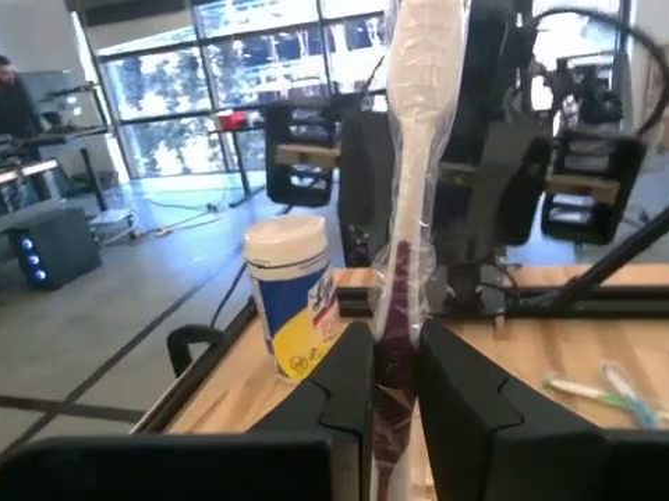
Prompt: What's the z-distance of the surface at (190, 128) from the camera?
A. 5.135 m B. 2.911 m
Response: A

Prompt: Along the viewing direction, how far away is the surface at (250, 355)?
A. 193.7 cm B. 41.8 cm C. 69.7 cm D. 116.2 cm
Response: C

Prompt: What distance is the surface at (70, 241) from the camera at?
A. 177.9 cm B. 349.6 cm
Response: B

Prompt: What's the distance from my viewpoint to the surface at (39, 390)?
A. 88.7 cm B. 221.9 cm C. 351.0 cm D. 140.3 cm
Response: B

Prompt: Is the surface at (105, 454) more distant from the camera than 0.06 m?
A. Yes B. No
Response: B

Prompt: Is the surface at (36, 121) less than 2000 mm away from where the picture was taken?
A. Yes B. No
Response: B

